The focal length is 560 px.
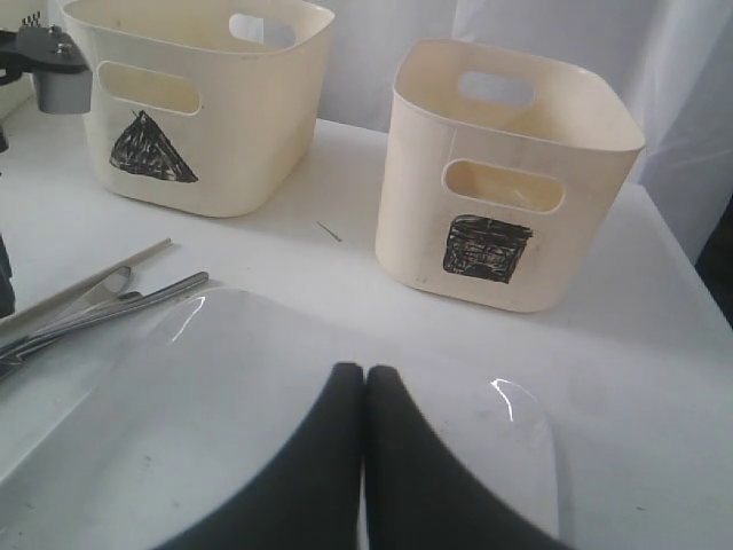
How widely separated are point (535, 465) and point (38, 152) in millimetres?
533

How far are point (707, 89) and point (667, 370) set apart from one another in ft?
1.307

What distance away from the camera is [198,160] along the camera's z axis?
476mm

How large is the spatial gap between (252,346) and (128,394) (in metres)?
0.082

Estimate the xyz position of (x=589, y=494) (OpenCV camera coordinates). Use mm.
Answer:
(129, 139, 329)

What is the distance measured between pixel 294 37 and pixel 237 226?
0.835 feet

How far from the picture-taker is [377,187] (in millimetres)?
610

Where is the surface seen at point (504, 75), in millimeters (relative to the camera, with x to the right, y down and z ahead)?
(140, -178, 569)

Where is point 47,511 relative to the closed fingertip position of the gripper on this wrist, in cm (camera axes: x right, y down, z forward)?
(-15.3, 9.3, 15.4)

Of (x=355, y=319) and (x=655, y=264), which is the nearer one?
(x=355, y=319)

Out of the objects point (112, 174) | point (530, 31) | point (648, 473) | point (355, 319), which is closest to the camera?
point (648, 473)

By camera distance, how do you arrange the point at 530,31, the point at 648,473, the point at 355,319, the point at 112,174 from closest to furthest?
the point at 648,473, the point at 355,319, the point at 112,174, the point at 530,31

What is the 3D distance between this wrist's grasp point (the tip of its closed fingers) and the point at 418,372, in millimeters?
275

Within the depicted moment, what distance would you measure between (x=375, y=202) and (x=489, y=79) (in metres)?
0.194

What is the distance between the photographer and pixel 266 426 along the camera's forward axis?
333mm

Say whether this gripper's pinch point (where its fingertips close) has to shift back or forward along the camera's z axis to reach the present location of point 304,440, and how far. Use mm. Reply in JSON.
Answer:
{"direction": "back", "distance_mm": 35}

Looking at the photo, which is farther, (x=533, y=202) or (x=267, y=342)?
(x=533, y=202)

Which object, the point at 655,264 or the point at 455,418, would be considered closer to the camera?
the point at 455,418

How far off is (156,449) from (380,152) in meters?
0.457

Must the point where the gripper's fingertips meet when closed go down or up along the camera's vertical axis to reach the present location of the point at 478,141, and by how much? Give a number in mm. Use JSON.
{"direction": "up", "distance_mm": 106}

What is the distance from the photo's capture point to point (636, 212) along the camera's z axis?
0.646 metres

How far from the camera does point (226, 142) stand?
1.530 feet

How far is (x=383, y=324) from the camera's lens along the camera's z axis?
42.7 cm

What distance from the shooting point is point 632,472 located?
1.139 feet

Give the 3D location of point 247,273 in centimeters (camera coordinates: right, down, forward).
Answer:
(-9.5, 1.7, 45.7)

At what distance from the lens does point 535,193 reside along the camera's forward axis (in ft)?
1.790

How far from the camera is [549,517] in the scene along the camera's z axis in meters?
0.307
